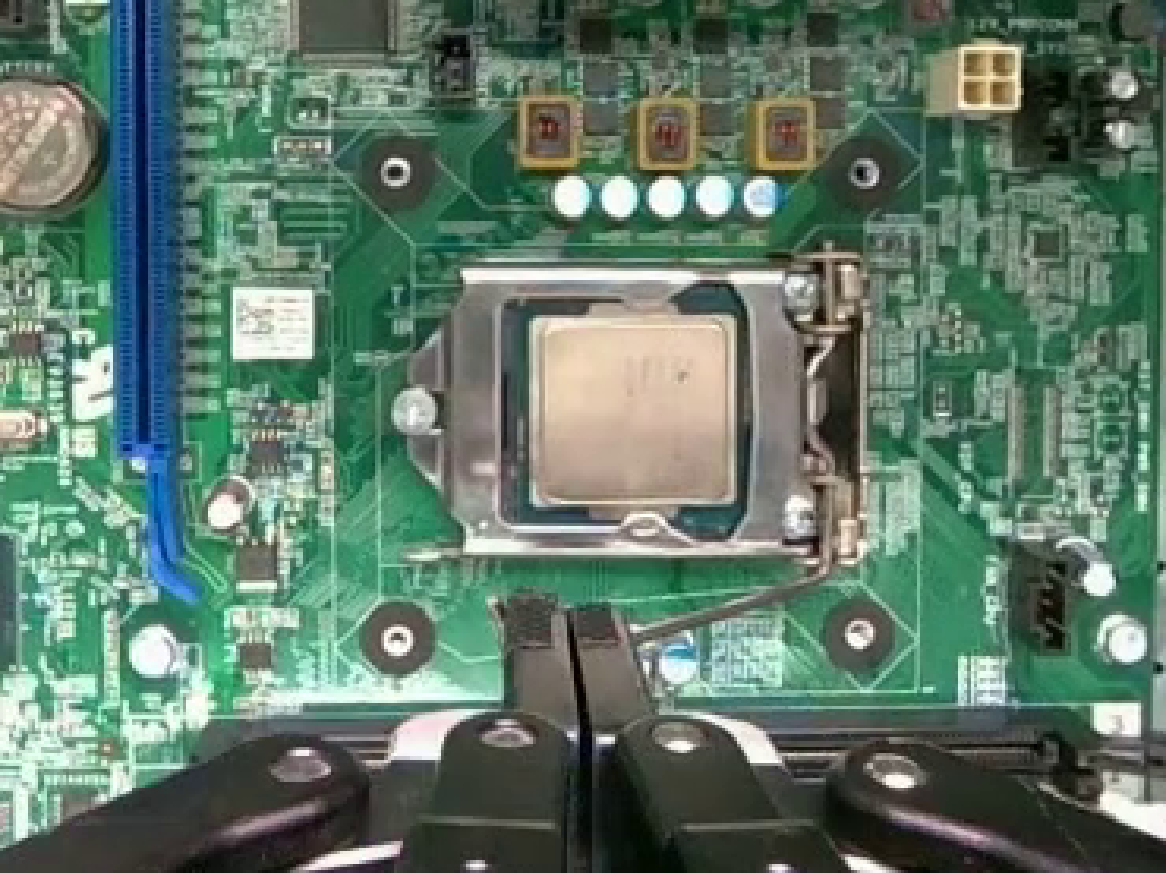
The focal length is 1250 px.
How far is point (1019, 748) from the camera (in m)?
0.20
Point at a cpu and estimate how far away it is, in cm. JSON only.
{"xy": [634, 411], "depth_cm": 19.5}
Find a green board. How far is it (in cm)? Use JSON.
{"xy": [326, 108], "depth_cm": 19.9}
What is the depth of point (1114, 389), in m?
0.20
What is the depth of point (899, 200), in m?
0.20
